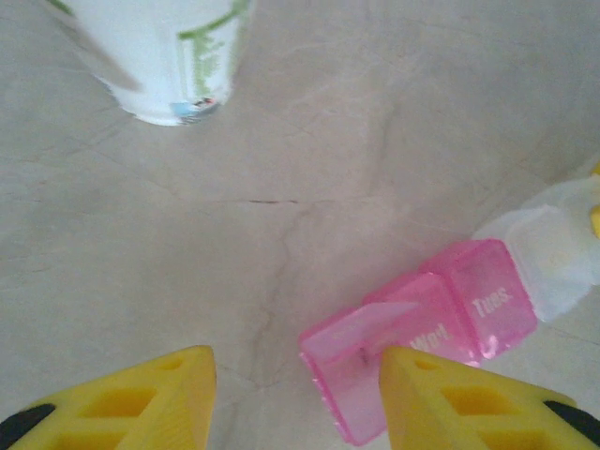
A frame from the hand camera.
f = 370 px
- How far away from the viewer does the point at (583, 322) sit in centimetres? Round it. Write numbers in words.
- Seventeen centimetres
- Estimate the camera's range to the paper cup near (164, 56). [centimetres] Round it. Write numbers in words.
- Eight centimetres
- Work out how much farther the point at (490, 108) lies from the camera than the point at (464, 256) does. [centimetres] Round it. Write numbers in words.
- Three centimetres
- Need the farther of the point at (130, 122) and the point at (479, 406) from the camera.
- The point at (130, 122)
